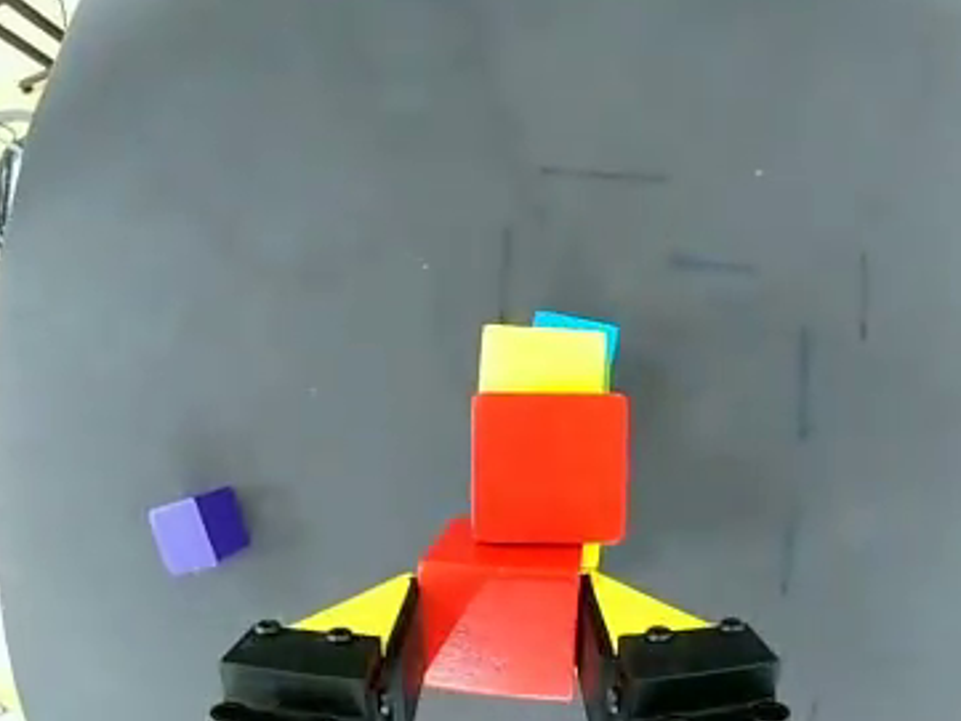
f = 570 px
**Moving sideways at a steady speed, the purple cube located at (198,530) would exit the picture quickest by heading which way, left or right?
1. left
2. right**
1.

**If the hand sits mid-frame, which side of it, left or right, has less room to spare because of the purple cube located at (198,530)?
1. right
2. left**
2.

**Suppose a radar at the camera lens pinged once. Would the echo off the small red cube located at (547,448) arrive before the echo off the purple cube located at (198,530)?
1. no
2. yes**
2.

